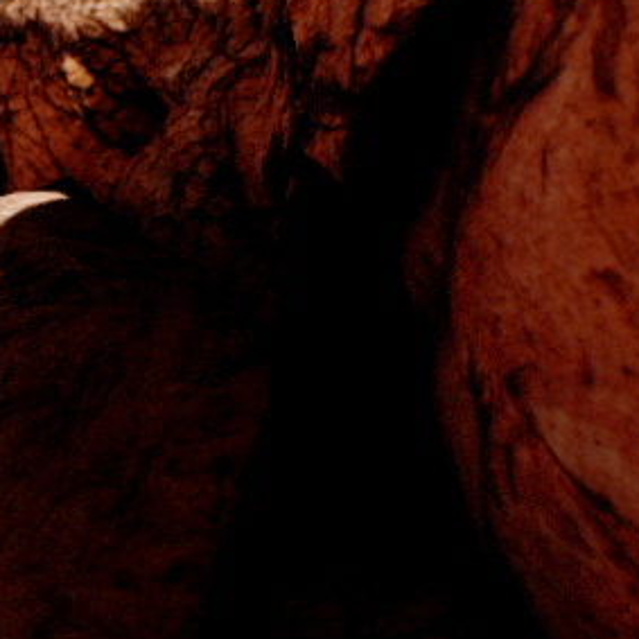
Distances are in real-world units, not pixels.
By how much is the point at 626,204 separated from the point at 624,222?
0.52ft

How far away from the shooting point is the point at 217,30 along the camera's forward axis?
15332 mm

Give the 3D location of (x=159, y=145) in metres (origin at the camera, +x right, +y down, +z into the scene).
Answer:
(-3.64, -3.94, 15.55)

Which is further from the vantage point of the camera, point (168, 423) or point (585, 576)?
point (168, 423)

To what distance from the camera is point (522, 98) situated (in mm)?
8321

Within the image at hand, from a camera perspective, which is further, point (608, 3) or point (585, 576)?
point (585, 576)

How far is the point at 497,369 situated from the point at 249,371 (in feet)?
11.5

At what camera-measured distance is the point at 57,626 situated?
802cm

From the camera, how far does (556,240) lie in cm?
771

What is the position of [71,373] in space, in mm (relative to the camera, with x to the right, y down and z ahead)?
(-3623, 746, 10156)

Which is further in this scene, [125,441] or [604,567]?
[125,441]

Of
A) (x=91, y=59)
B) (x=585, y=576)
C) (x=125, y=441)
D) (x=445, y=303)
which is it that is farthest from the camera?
(x=91, y=59)

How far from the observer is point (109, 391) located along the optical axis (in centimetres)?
981

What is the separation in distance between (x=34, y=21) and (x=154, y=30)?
3665 millimetres

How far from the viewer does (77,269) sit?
39.4 feet

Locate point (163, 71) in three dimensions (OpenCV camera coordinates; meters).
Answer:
(-3.65, -5.79, 15.94)

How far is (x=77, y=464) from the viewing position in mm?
9089

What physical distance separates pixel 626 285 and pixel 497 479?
321cm

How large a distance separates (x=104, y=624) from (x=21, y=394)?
3428 mm

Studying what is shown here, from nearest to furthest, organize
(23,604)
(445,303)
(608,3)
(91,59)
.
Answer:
(608,3)
(23,604)
(445,303)
(91,59)

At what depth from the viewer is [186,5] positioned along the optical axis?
52.2 ft

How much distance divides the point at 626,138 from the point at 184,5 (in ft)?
40.6

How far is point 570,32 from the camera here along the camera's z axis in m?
7.37
